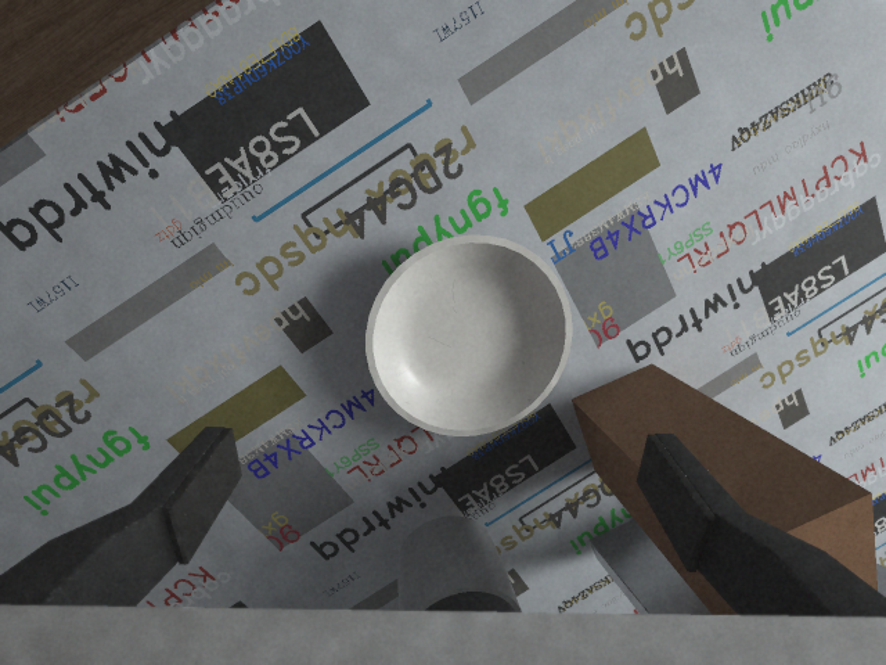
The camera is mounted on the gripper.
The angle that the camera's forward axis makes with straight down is 19 degrees.
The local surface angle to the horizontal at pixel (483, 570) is 89 degrees.
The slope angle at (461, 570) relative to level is 89 degrees.
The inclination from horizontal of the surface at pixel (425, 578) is 89 degrees.
